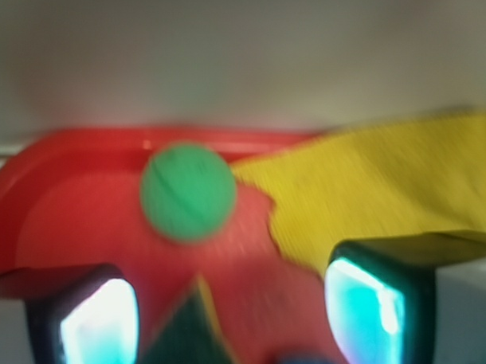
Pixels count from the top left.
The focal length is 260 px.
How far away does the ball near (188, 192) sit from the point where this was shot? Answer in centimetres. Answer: 9.6 cm
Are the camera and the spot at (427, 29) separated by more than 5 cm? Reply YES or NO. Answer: YES
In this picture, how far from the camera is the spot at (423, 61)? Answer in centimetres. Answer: 8.8 cm
